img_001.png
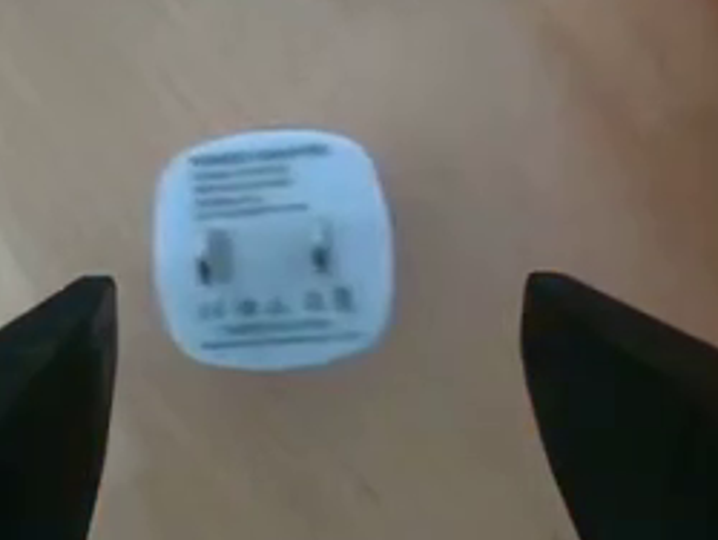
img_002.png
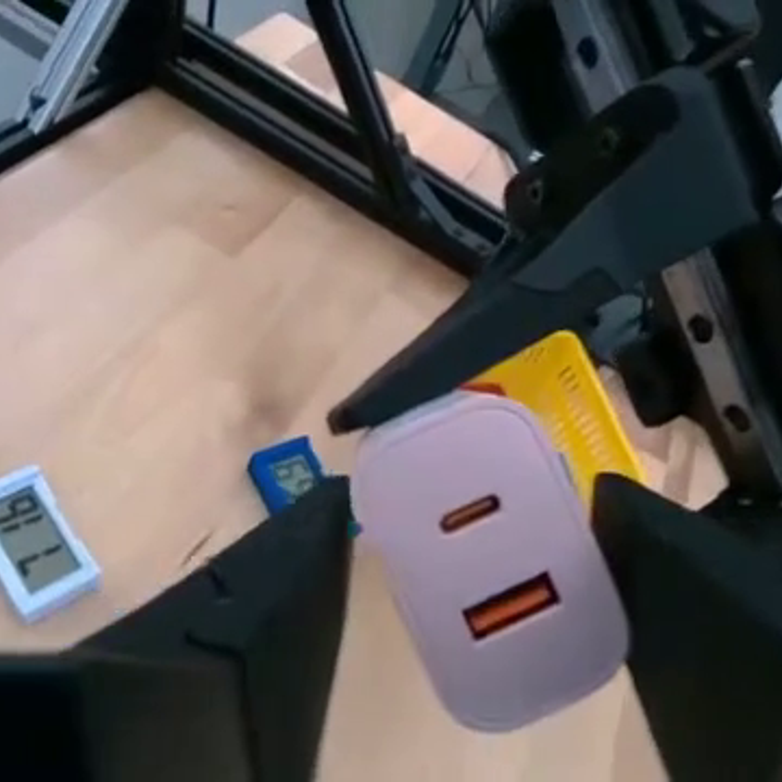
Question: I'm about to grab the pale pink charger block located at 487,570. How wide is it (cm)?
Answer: Maybe 3 centimetres.

